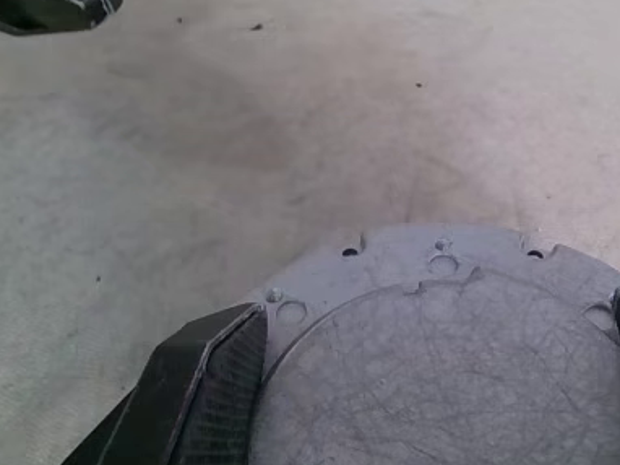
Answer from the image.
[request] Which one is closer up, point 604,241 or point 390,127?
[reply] point 604,241
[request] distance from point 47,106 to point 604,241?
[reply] 11.7 centimetres
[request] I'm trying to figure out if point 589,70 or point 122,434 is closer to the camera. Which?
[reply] point 122,434
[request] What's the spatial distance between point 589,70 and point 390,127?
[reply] 5.2 centimetres
